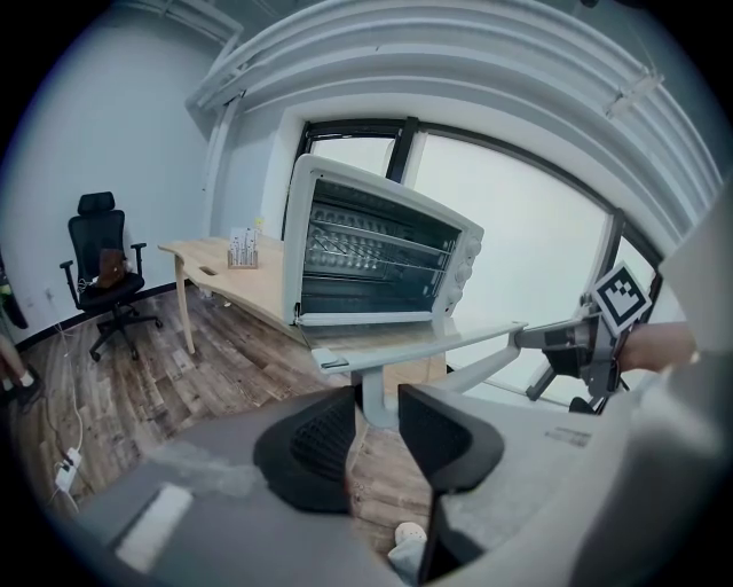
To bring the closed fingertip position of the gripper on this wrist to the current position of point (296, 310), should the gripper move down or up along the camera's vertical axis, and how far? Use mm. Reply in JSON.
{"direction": "up", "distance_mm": 34}

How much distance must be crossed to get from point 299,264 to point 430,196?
1.12 m

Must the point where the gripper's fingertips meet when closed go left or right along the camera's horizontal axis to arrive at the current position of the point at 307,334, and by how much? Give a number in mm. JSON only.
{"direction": "left", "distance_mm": 118}

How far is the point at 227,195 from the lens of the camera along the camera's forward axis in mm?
1210

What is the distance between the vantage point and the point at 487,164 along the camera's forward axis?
0.82 meters

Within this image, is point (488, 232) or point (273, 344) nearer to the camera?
point (488, 232)

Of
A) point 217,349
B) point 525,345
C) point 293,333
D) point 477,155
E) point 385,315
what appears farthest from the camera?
point 217,349

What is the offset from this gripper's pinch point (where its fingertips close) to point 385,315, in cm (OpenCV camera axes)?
(2.2, -1.7, 23.9)

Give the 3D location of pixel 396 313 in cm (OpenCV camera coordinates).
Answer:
(5.6, 3.4, 37.1)

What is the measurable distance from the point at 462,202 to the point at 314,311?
3.793 ft

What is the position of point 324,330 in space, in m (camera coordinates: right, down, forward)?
(-0.081, 0.058, 0.295)

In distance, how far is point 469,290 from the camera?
110.8 centimetres

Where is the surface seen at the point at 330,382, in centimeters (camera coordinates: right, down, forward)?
(-25.2, 52.7, 99.8)

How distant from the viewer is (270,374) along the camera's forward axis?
926 mm

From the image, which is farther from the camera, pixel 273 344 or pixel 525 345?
pixel 273 344

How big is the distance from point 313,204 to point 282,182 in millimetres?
1392

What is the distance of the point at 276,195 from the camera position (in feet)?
3.83

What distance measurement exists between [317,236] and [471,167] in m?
1.22

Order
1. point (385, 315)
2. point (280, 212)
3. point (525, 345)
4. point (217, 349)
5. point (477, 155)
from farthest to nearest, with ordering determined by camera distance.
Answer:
point (280, 212) → point (217, 349) → point (477, 155) → point (385, 315) → point (525, 345)

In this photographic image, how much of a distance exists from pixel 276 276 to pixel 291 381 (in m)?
0.74

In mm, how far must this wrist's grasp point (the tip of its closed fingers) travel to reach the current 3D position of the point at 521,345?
229

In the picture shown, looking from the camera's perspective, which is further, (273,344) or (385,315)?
(273,344)

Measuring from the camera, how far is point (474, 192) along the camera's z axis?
2.992 feet

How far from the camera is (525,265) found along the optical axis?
0.92 metres

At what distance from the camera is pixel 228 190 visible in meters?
1.19

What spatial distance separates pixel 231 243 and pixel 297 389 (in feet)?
2.72

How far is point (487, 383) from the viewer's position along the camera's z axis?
1209 millimetres
